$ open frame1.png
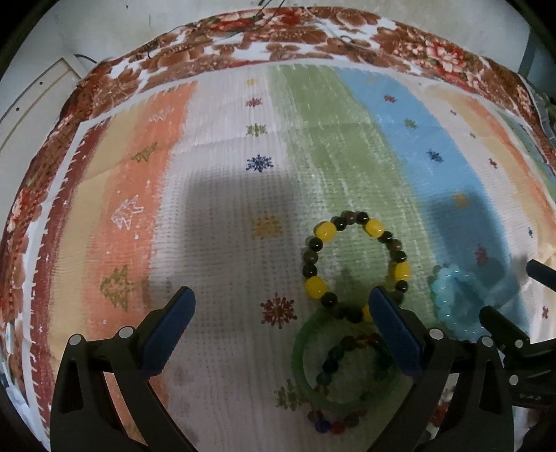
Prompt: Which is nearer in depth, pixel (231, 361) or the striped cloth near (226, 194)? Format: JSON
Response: {"answer": "pixel (231, 361)"}

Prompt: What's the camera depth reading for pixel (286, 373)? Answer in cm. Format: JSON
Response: {"answer_cm": 10.9}

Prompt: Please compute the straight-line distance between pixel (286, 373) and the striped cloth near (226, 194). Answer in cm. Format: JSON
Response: {"answer_cm": 13.7}

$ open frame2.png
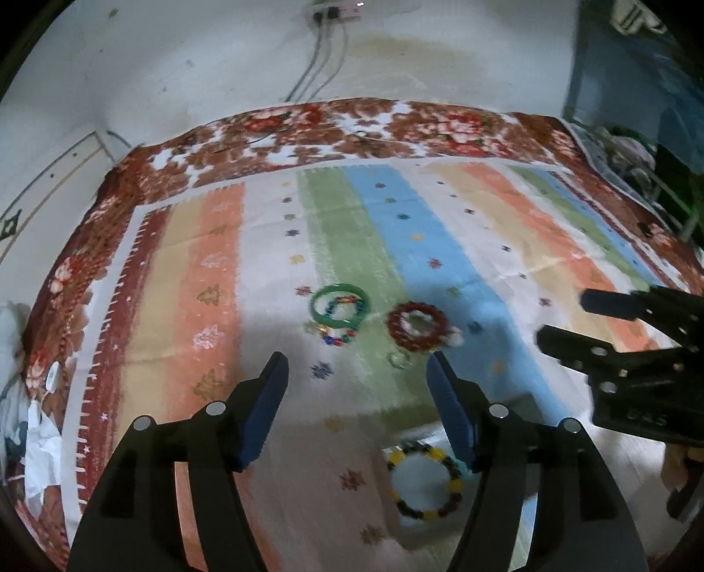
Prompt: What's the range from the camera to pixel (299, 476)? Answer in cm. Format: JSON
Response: {"answer_cm": 19.6}

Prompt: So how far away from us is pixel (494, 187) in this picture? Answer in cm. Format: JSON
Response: {"answer_cm": 56.1}

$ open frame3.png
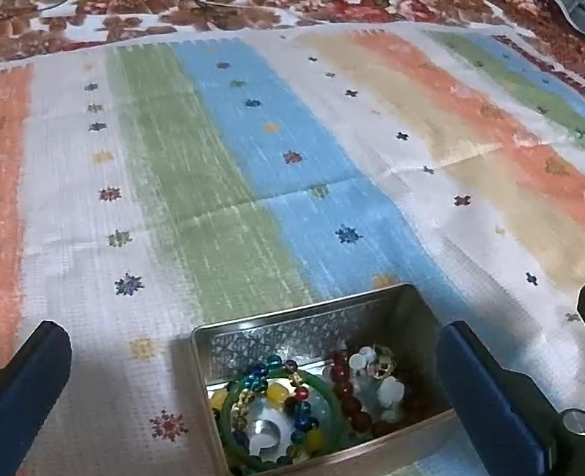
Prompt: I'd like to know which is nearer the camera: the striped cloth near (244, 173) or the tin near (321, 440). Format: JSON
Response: {"answer": "tin"}

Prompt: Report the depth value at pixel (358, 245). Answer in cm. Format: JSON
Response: {"answer_cm": 38.7}

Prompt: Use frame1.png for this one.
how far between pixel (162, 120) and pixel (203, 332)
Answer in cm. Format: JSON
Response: {"answer_cm": 26.2}

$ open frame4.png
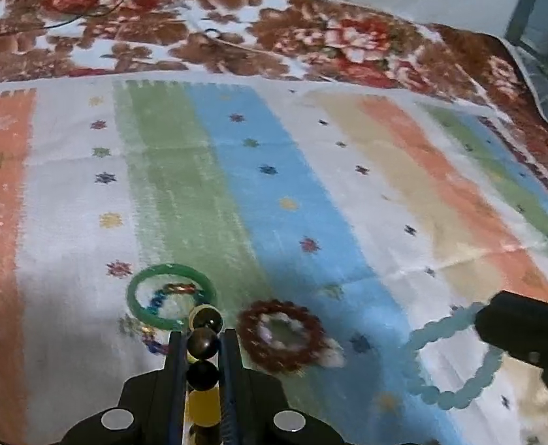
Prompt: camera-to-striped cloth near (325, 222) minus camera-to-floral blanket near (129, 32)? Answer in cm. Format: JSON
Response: {"answer_cm": -23.6}

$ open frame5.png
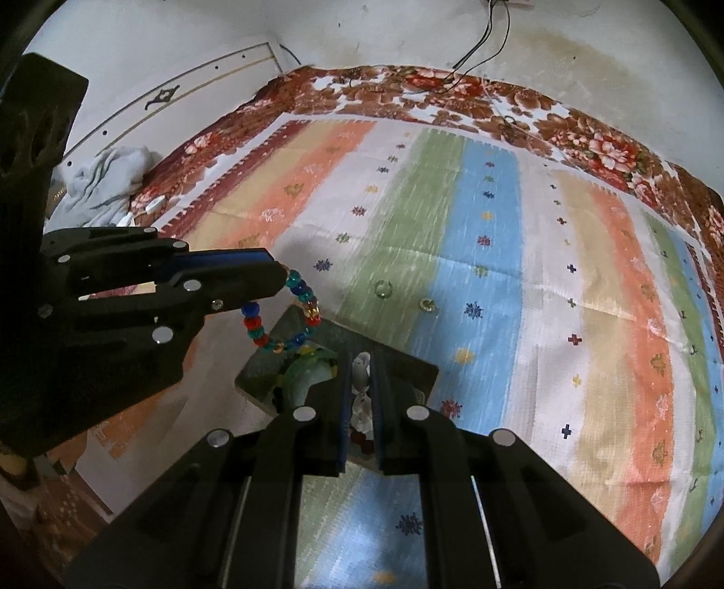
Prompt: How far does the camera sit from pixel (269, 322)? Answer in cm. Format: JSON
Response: {"answer_cm": 30.0}

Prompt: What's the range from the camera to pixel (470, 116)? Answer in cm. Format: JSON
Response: {"answer_cm": 61.8}

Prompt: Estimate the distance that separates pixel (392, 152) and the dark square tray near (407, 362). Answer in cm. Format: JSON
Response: {"answer_cm": 45.4}

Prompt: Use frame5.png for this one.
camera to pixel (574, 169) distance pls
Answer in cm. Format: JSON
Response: {"answer_cm": 48.7}

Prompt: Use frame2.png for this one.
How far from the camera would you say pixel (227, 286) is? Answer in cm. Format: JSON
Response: {"answer_cm": 34.6}

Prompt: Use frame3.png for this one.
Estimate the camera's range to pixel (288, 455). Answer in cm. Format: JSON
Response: {"answer_cm": 24.9}

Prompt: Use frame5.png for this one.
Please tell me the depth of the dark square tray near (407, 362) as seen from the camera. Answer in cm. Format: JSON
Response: {"answer_cm": 20.5}

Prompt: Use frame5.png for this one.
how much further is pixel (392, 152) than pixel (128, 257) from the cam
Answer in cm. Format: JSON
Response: {"answer_cm": 41.8}

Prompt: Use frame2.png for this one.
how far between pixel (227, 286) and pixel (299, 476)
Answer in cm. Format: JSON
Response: {"answer_cm": 26.2}

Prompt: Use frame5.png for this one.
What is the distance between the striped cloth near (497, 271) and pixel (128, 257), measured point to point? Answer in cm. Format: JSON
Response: {"answer_cm": 36.5}

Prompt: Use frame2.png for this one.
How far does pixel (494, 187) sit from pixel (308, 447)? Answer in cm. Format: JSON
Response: {"answer_cm": 64.6}

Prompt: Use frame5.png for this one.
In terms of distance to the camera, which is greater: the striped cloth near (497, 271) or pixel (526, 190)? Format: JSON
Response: {"answer": "pixel (526, 190)"}

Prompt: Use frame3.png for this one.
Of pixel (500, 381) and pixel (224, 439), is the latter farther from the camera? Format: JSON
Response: {"answer": true}

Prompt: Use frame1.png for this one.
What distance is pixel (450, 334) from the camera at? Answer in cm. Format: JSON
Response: {"answer_cm": 10.8}

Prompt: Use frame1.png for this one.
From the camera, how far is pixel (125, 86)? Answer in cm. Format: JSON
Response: {"answer_cm": 31.6}

